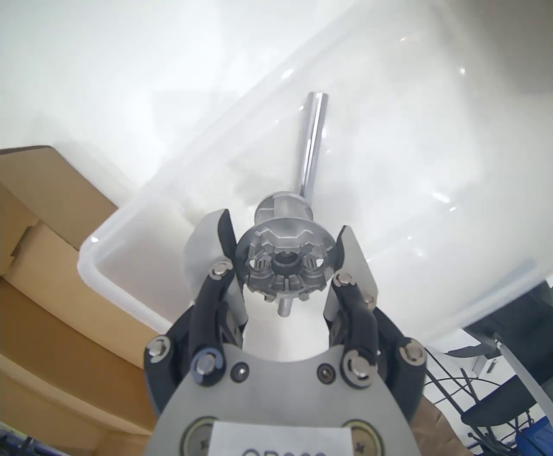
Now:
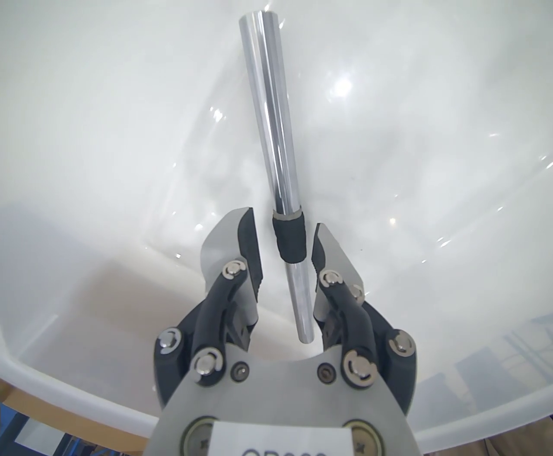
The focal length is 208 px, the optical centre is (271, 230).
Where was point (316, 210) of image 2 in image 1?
[313, 213]
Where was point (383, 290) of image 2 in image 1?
hidden
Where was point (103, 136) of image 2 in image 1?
[189, 128]
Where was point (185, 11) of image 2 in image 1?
[276, 79]
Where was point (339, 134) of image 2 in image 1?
[338, 169]
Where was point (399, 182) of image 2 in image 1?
[364, 205]
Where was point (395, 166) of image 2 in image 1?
[364, 195]
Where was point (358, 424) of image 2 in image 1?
on the gripper
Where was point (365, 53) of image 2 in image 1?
[360, 130]
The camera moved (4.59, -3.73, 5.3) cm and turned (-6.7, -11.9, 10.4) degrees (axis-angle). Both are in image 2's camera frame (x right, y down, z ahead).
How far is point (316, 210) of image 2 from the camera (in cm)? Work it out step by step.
Same point in image 1: (313, 213)
Lens distortion: small
Without the rotation = (313, 213) rotated by (6.7, 11.9, -10.4) degrees = (355, 174)
Shift in x = 355 - 316 = 39 px
Pixels from centre = 355 - 271 = 84 px
Depth = (focal length * move right - pixels from centre * move ahead) / shift = (208 * 4.59 - 84 * 5.3) / 39 = (954.72 - 445.2) / 39 = 509.52 / 39 = 13.1 cm
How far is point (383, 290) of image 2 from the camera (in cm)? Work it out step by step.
Same point in image 1: hidden, so can't triangulate
Estimated depth: about 16.7 cm
